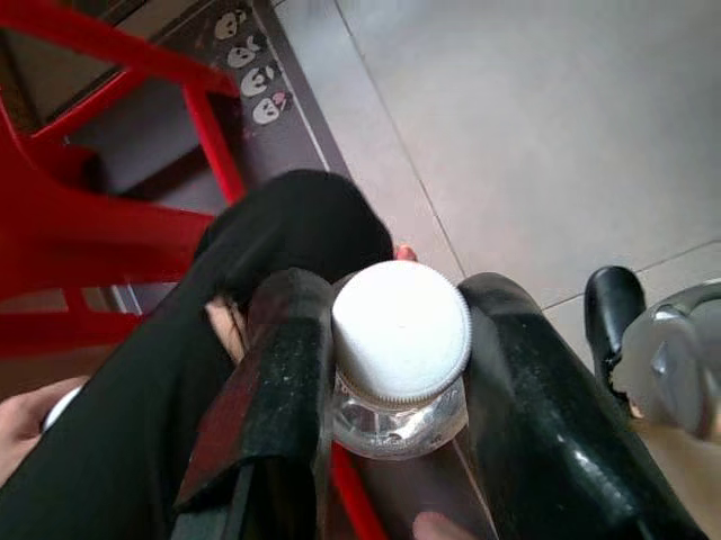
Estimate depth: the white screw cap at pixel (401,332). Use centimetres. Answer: Maybe 8.2cm.
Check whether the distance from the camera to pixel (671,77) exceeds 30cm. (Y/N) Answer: Y
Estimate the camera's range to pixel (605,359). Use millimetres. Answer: That's 561mm.
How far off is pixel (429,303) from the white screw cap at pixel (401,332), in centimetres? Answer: Looks like 0.7cm.
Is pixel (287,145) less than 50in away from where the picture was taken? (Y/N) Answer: Y
